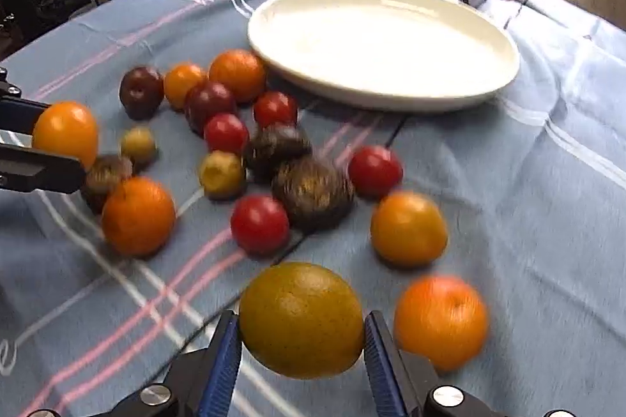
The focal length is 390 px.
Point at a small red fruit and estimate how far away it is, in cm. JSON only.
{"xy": [274, 108], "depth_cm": 26.3}
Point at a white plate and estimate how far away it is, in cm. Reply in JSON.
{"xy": [370, 45], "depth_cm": 35.6}
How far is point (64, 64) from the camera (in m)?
0.375
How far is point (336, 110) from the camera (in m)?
0.296
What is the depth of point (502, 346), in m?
0.166
